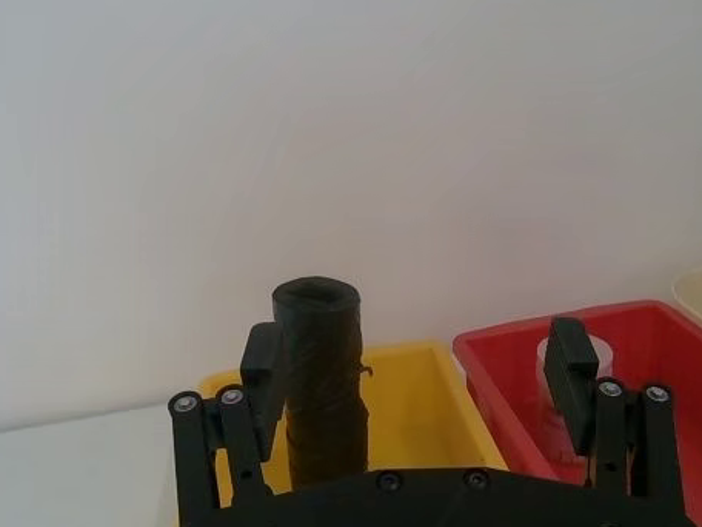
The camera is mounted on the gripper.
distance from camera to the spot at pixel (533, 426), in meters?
roughly 0.456 meters

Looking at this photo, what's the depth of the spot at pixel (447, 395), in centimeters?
roughly 42.0 centimeters

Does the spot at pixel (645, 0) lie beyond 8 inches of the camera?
yes

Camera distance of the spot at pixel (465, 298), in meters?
roughly 0.543 meters

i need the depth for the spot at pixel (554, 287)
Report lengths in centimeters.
roughly 55.8 centimeters

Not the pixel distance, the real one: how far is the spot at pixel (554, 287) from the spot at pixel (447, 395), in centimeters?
roughly 19.9 centimeters

